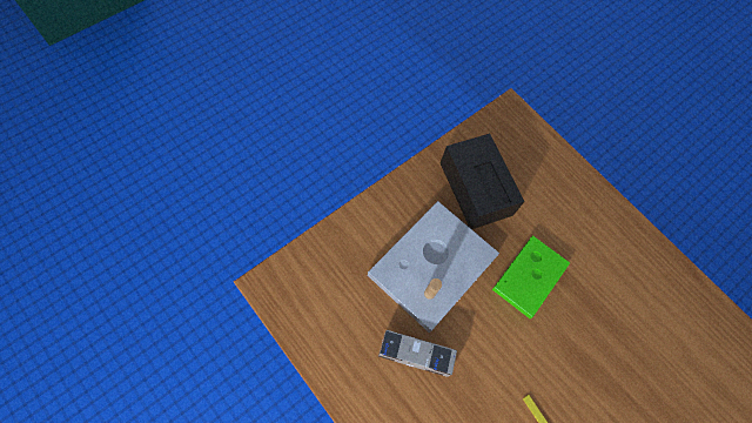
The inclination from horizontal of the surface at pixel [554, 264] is 0°.
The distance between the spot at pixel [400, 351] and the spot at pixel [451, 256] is 0.17 m.
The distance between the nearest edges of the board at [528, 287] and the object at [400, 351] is 0.12 m.
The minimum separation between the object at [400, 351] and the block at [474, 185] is 0.20 m.
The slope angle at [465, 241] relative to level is 0°.
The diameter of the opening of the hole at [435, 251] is 0.04 m.
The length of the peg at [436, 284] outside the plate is 0.05 m.
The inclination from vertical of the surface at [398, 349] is 90°.
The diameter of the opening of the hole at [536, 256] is 0.02 m.
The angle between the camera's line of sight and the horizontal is 67°.
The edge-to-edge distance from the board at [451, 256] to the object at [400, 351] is 0.02 m.
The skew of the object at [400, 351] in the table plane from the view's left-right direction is 15°.
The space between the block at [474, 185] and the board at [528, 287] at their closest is 0.05 m.
